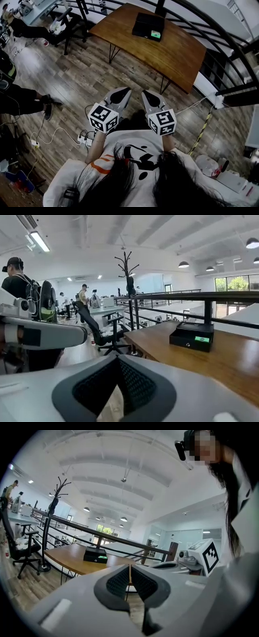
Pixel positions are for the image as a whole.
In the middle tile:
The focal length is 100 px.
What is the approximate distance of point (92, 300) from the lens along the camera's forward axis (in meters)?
2.762

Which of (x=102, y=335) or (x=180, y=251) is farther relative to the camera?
(x=180, y=251)

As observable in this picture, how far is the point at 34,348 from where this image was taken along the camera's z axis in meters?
0.090

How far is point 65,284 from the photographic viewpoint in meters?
4.239

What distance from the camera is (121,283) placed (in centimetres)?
505.2

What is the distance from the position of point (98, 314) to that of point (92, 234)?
2994 millimetres

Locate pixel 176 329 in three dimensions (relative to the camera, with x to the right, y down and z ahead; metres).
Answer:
(0.317, 0.076, 0.671)

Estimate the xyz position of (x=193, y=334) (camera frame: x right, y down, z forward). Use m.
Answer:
(0.403, 0.108, 0.603)

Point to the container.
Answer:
[194,336]

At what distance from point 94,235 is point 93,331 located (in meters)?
3.477

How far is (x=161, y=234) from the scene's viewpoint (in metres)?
3.361

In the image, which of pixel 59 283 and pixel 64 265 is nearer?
pixel 64 265

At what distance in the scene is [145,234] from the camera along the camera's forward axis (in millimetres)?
3282

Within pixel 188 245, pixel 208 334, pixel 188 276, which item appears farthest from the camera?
pixel 188 276

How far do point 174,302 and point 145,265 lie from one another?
246.9 centimetres

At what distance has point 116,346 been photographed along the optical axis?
1.763 metres

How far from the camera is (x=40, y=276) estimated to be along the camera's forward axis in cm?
294.8

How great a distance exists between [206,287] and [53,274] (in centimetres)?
774.2
